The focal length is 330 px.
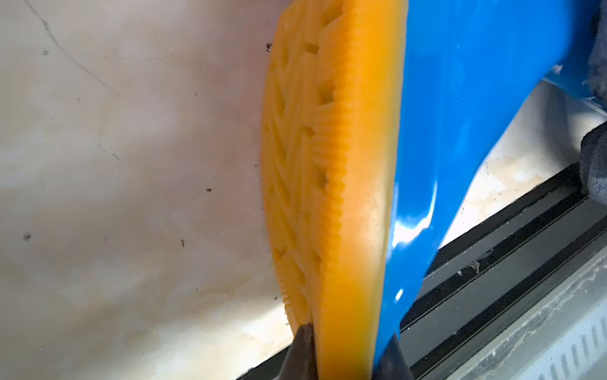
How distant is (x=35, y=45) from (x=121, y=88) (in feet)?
0.09

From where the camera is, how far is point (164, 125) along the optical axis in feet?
0.43

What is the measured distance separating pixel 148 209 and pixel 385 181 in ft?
0.33

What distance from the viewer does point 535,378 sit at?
204 millimetres

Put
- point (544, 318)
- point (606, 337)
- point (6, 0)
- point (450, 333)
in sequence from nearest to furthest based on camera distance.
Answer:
point (6, 0) < point (450, 333) < point (544, 318) < point (606, 337)

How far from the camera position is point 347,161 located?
64mm

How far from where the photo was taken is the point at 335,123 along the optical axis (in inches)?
2.55

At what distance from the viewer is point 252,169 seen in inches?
5.56

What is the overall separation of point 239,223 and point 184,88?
54mm

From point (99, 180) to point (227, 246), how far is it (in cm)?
5.1

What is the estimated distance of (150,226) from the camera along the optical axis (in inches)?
5.26

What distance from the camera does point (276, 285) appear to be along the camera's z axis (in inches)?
5.96

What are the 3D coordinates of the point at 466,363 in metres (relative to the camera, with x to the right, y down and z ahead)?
(0.092, 0.090, 0.185)

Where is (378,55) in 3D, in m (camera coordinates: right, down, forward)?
(0.015, -0.024, 0.062)

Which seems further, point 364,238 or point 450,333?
point 450,333

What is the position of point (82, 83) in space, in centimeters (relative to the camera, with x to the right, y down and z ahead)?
(-7.5, -3.5, 12.1)

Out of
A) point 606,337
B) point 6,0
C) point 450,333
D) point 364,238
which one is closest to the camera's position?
point 364,238

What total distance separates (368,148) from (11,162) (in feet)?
0.40

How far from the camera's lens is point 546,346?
203mm

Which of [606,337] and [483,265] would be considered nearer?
[483,265]

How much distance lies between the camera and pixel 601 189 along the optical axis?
0.17 meters

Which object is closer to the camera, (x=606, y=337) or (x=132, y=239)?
(x=132, y=239)

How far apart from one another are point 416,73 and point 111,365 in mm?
143
